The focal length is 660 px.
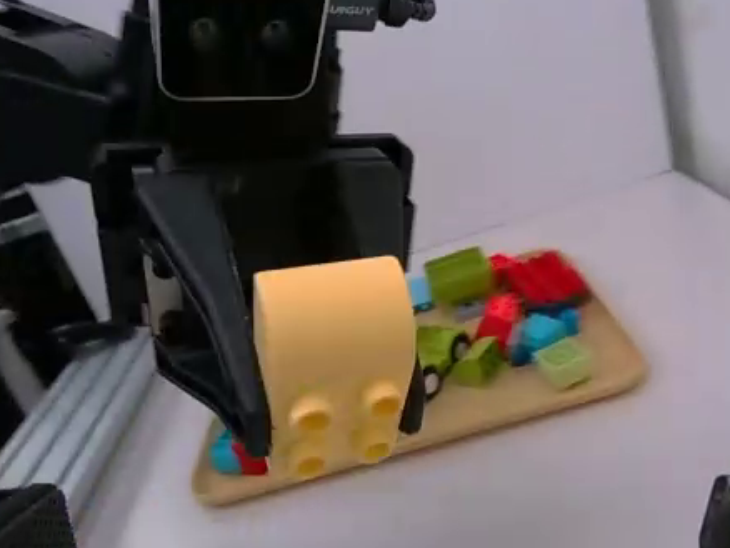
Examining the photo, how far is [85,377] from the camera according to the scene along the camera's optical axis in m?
0.75

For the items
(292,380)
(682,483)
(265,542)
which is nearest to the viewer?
(292,380)

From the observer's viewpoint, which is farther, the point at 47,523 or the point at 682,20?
the point at 682,20

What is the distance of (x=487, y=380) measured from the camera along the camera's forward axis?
0.54 meters

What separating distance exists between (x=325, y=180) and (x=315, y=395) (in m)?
0.09

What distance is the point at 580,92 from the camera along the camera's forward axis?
0.77 meters

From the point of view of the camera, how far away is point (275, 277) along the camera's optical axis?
0.14 m

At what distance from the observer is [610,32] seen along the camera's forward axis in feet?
2.44

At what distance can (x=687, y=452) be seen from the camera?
410 mm

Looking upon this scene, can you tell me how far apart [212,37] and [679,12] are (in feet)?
2.36

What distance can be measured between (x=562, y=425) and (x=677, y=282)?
8.31 inches

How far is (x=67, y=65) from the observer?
248 millimetres

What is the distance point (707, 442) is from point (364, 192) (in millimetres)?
341

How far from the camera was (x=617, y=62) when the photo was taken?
2.490 ft

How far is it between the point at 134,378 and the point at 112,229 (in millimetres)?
558

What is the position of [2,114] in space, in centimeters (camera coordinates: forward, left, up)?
(25.0, 13.8, 6.1)

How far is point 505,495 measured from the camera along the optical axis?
1.410ft

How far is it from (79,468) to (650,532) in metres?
0.47

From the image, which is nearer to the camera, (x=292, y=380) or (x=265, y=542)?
(x=292, y=380)

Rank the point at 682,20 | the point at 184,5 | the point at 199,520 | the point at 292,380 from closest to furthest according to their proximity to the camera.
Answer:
the point at 292,380 → the point at 184,5 → the point at 199,520 → the point at 682,20

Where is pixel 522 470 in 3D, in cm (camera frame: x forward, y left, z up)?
(44.5, -10.8, -13.5)

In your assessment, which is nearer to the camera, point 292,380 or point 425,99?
point 292,380

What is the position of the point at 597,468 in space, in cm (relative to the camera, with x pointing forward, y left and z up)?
(42.4, -15.3, -12.8)
